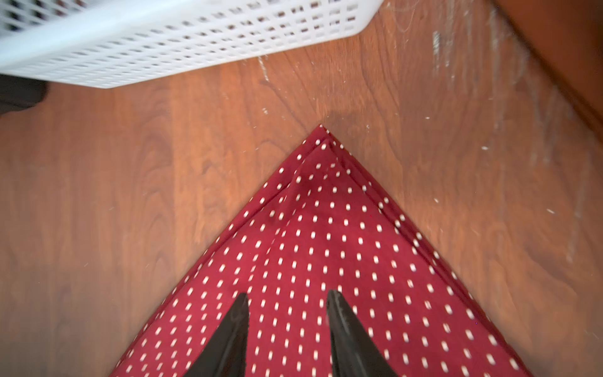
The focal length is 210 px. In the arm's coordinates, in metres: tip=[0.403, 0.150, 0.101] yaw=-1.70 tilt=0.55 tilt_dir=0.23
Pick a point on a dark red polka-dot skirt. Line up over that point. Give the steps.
Dark red polka-dot skirt: at (321, 233)
Where the gripper would land: (316, 257)
Offset right in the picture ≈ 0.004 m
Offset up in the picture ≈ 0.019 m
Picture right, in the arm's axes = (cos(yaw), sin(yaw)) = (cos(-1.70), sin(-1.70)) = (-0.129, -0.992)
Picture up, in the arm's axes = (-sin(yaw), cos(yaw)) = (0.992, -0.129)
Move = offset right * picture right + offset up * picture up = 0.004 * (-0.129, -0.992) + 0.019 * (0.992, -0.129) = (0.018, -0.006) m
Goal = tip + move = (0.403, 0.150) + (0.018, -0.006) = (0.421, 0.144) m
Length of the move = sqrt(0.018^2 + (-0.006)^2) = 0.019 m
Lined up before moving (within 0.02 m)? 0.019 < 0.02, so yes
